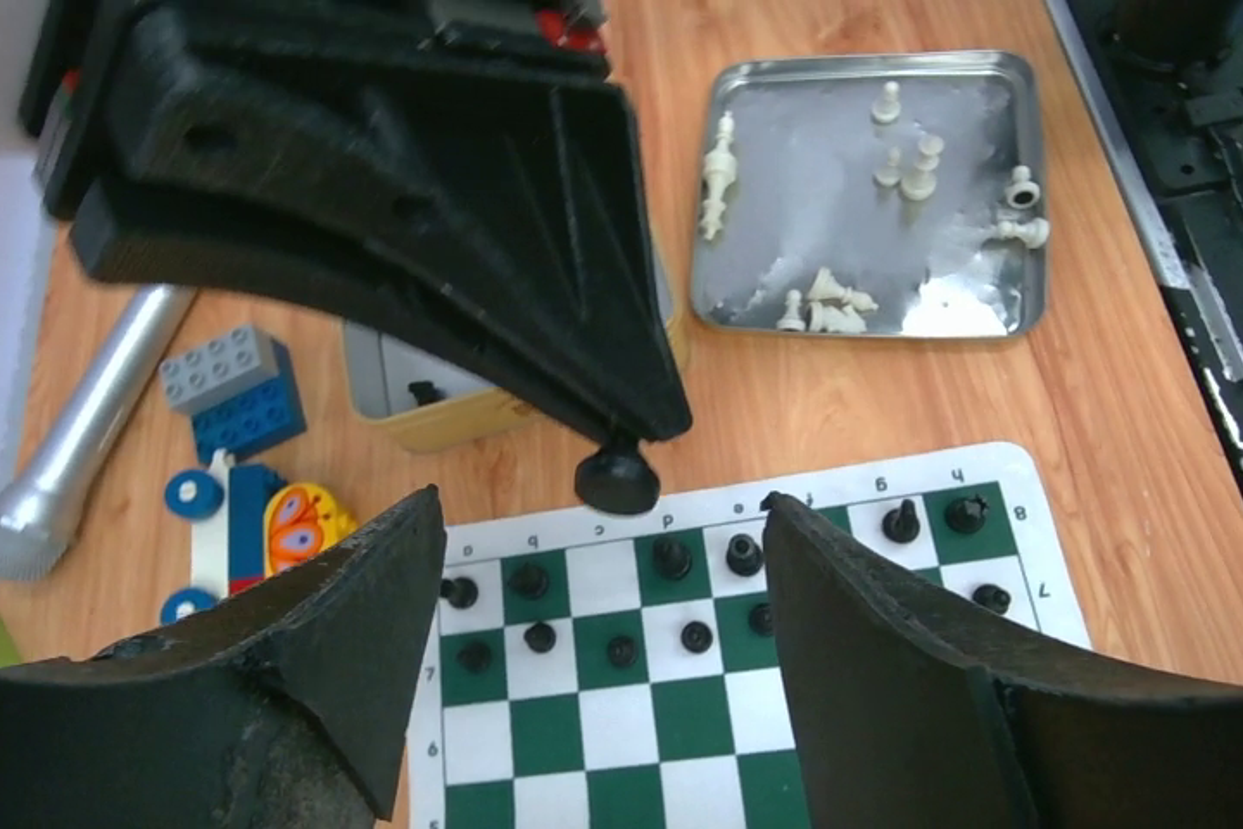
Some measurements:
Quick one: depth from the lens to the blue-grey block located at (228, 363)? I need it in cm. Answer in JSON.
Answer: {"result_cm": 44.0}
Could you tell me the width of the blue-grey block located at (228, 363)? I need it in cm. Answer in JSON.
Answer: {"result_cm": 3.6}
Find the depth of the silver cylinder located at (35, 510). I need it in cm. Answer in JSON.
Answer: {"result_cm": 43.5}
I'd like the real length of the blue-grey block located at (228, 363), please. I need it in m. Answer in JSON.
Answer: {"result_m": 0.069}
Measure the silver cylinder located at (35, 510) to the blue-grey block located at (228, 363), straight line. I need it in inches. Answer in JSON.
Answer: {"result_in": 5.6}
